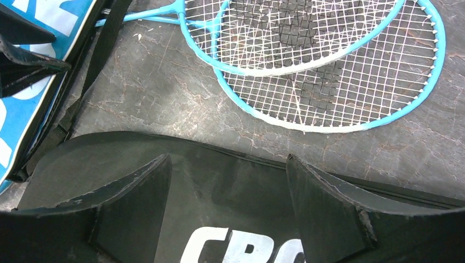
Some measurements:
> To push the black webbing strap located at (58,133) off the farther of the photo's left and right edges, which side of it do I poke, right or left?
Left
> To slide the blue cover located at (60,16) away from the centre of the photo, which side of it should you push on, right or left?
Right
